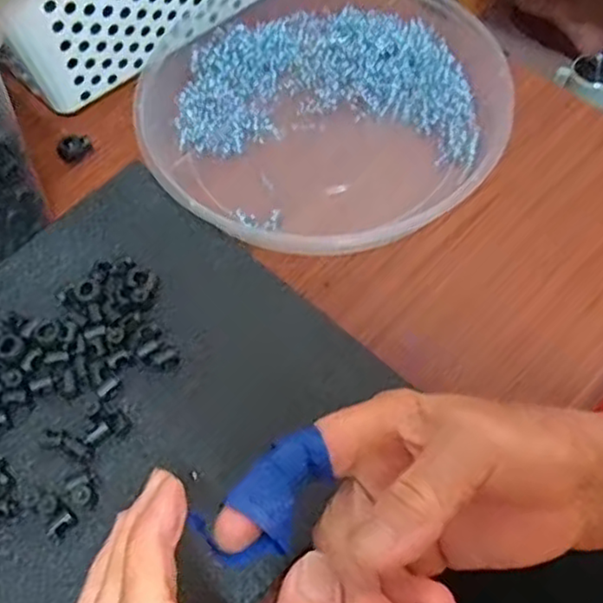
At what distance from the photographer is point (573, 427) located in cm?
25.4

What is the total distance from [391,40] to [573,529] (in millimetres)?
351

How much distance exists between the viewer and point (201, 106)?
469 millimetres

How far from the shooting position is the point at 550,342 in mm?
397

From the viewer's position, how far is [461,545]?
10.57 inches

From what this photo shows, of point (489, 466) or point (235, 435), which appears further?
point (235, 435)

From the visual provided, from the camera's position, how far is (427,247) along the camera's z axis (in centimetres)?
41.5

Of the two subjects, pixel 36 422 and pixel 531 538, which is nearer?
pixel 531 538

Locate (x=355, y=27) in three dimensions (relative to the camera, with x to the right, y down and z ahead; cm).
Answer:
(3.8, -19.5, 48.9)

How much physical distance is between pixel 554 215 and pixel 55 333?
30.7 centimetres

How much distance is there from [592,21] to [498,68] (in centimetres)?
86.3

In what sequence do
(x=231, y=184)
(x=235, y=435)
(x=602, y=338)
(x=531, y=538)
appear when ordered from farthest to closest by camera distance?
(x=231, y=184), (x=602, y=338), (x=235, y=435), (x=531, y=538)

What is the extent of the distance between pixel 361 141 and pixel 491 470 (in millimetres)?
277

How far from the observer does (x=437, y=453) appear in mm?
232

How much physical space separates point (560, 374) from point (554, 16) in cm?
101.3

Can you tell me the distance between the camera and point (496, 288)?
16.18 inches

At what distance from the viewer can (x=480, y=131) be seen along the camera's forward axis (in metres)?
0.447

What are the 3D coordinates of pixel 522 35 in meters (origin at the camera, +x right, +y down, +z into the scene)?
(0.407, -0.488, 1.265)

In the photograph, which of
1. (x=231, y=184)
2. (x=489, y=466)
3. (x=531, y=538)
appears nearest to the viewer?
(x=489, y=466)

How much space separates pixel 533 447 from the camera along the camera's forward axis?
0.239 m

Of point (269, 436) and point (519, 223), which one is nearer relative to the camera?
point (269, 436)

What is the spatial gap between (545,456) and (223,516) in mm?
116

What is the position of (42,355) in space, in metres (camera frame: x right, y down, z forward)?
(-0.142, 0.030, 0.371)
